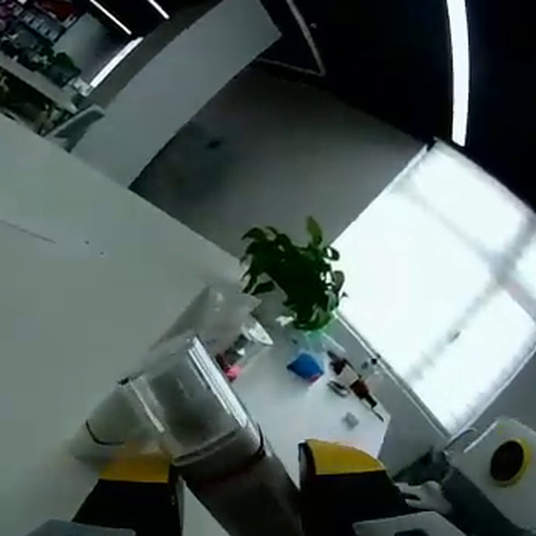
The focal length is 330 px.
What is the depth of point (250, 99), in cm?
327.9
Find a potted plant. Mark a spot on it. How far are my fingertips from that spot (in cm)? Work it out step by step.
Where the fingertips would meet: at (235, 422), depth ≈ 12.4 cm
Potted plant: at (285, 268), depth ≈ 97.0 cm
Forward = object depth - fingertip depth = 97.0 - 12.4 = 84.6 cm
Right of the fingertips ≈ 13.3 cm
Down from the fingertips ≈ -13.3 cm
Distance = √(forward² + right² + down²) = √(84.6² + 13.3² + (-13.3)²) = 86.7 cm
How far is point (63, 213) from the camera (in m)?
0.54
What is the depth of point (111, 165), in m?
2.63
